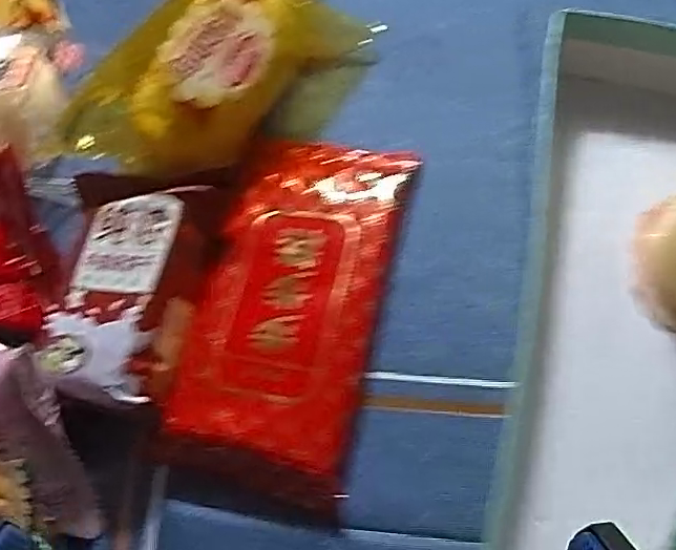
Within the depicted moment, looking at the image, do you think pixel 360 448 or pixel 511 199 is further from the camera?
pixel 511 199

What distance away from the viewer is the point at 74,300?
0.184m

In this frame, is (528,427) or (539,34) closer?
(528,427)

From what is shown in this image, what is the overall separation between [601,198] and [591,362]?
0.180 ft

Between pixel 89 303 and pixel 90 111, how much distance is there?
0.065m

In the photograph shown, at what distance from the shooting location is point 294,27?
0.211 m

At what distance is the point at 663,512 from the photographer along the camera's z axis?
15.2cm

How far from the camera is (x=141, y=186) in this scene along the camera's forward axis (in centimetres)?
19.7

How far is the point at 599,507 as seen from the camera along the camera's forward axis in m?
0.156

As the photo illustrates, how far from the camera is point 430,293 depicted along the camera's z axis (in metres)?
0.192

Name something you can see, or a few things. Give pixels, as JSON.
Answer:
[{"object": "teal-rimmed tray", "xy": [502, 436]}, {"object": "shallow tray", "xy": [554, 268]}]

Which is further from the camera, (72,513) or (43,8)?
(43,8)

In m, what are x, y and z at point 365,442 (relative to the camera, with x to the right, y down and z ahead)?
(0.008, 0.047, 0.176)

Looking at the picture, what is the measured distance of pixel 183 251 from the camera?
0.622 feet

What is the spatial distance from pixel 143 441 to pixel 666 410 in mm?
155

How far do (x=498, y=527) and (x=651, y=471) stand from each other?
0.160ft

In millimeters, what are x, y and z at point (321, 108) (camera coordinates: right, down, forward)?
(-5, -60, 229)

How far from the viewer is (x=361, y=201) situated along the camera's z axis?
0.662ft
